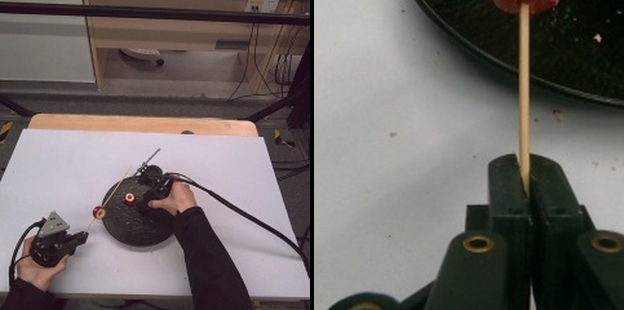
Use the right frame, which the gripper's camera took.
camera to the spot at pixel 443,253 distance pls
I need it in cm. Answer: 12.5
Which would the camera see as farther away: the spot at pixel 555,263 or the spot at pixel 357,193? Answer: spot at pixel 357,193
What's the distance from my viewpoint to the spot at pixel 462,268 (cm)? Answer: 6.4
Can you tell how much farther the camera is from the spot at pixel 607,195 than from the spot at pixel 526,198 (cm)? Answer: 5.9
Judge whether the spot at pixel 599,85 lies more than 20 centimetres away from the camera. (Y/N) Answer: N
